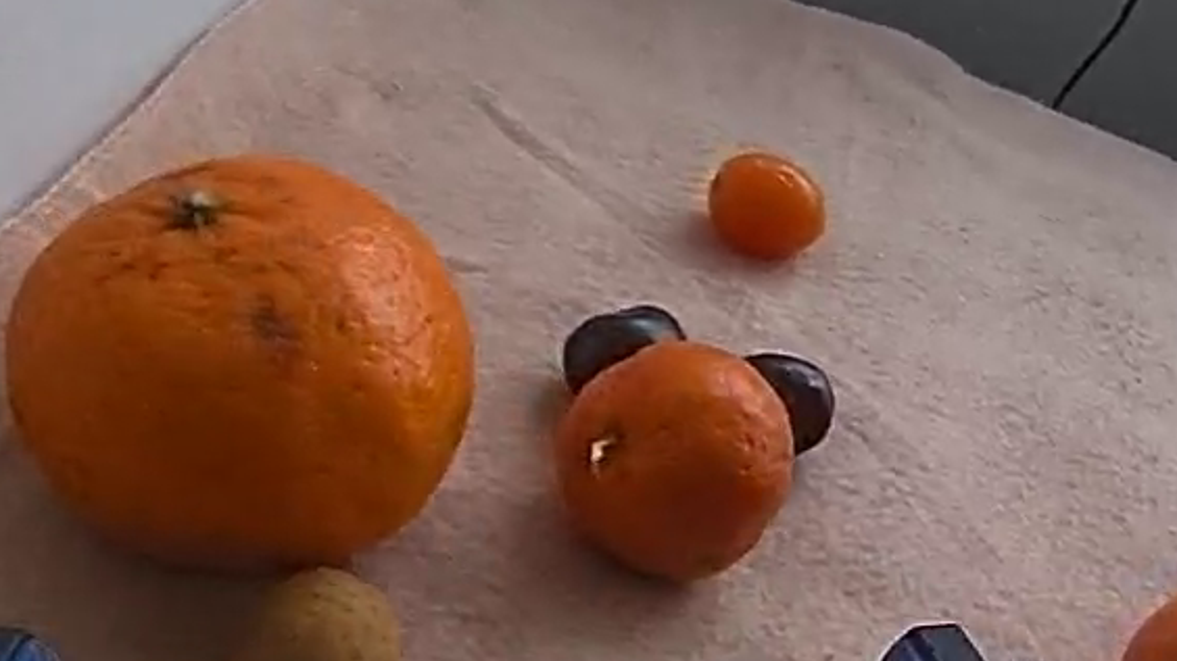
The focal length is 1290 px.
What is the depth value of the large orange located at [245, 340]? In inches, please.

It's 6.9 inches away.

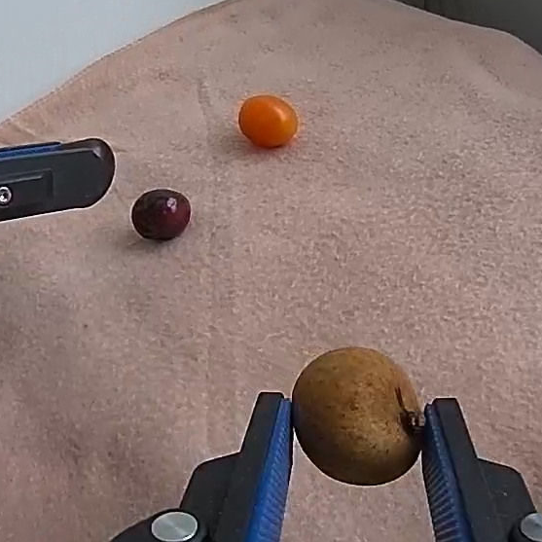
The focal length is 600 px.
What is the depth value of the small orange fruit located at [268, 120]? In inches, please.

It's 10.6 inches away.

